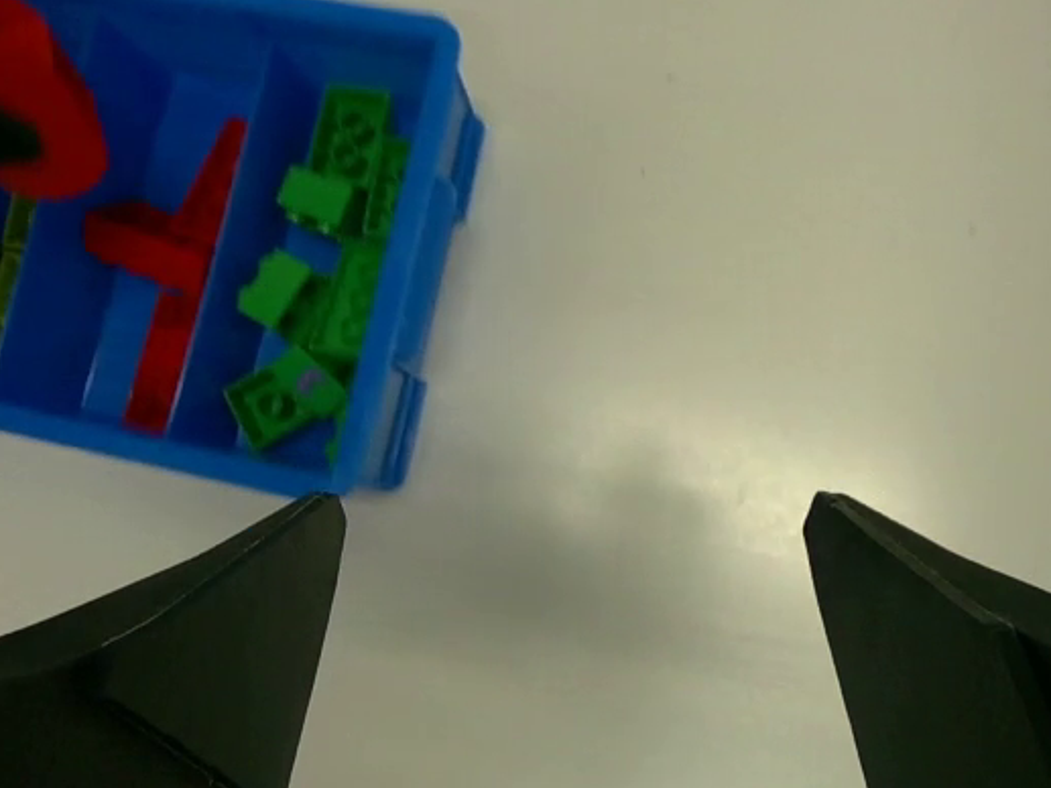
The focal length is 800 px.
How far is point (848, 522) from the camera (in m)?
0.127
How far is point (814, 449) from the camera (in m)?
0.371
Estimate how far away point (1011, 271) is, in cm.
37.6
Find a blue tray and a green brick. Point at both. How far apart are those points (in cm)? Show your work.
Blue tray: pixel (177, 57), depth ≈ 37.4 cm
Green brick: pixel (322, 204), depth ≈ 36.0 cm
Difference in the image plane ≈ 10.4 cm
Depth difference = 37.4 - 36.0 = 1.4 cm
Distance = sqrt(difference in the image plane^2 + depth difference^2) = sqrt(10.4^2 + 1.4^2) = 10.5 cm
